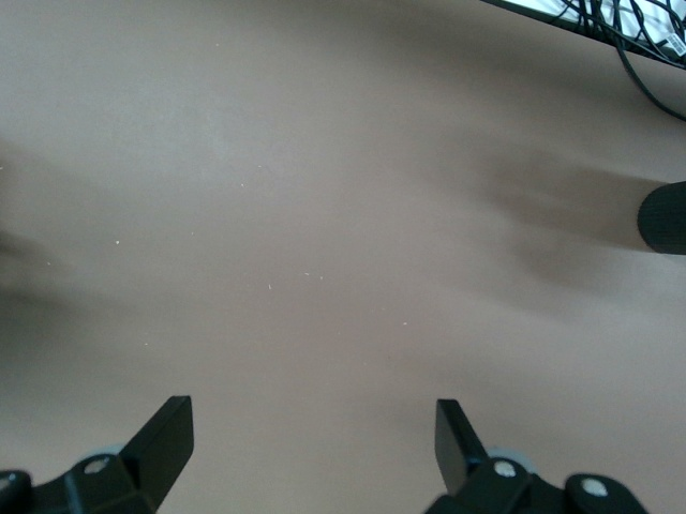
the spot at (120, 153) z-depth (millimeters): 561
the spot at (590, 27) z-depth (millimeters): 549
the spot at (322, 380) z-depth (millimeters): 581
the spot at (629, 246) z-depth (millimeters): 562
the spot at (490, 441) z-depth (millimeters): 584
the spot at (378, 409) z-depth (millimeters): 583
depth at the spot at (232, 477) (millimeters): 593
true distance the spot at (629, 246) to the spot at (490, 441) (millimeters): 332
